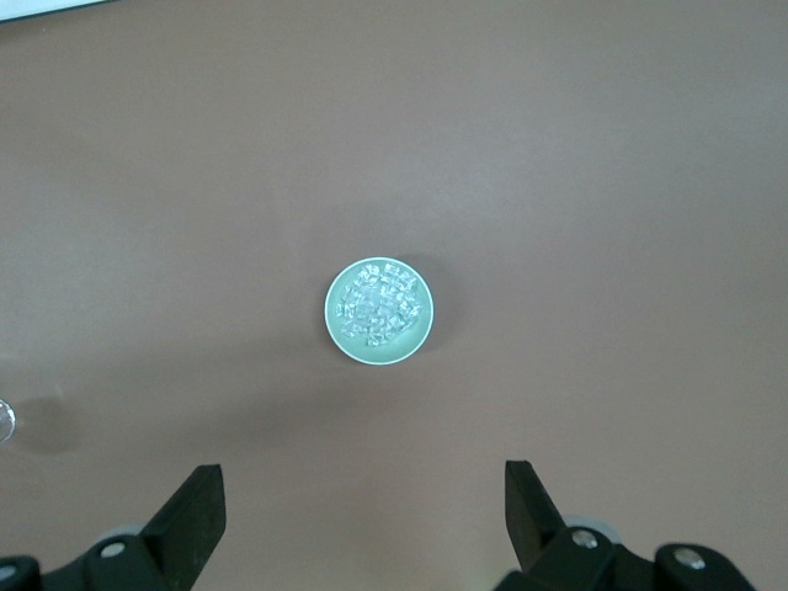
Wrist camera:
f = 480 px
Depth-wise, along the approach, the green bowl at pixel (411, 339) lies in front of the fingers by 444 millimeters.
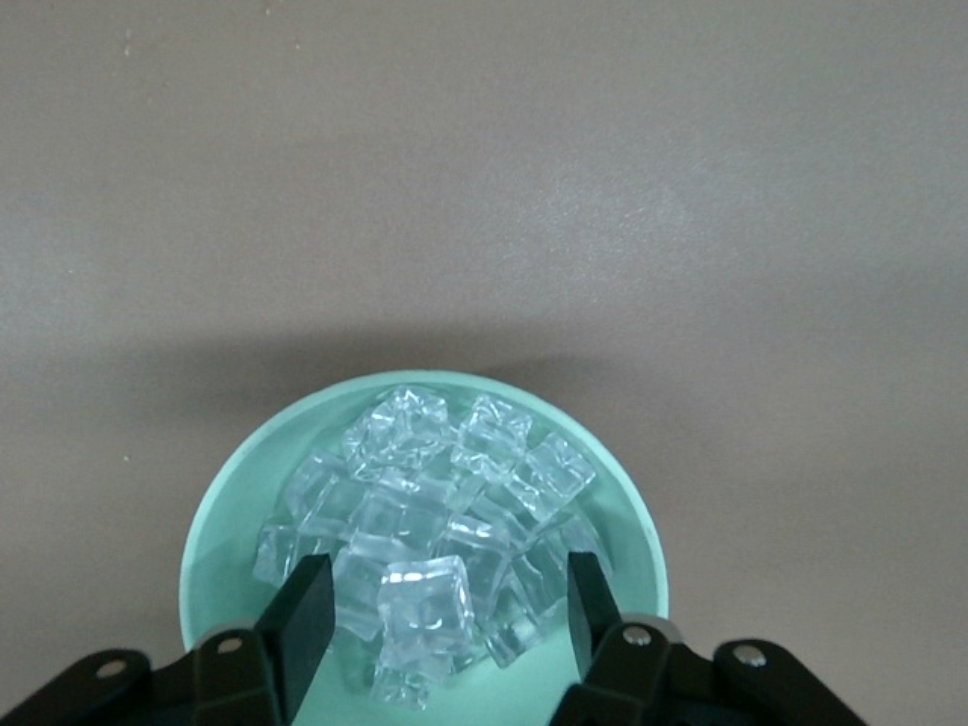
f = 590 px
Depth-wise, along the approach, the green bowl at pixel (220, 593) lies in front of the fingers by 5 millimeters.
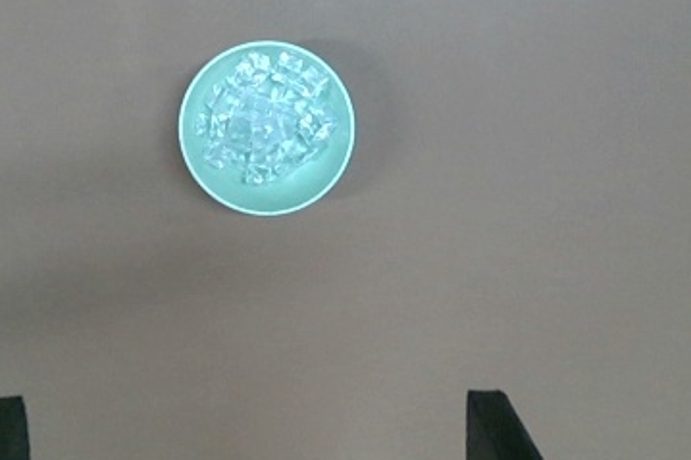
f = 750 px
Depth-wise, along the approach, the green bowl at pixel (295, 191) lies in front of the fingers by 431 millimeters.
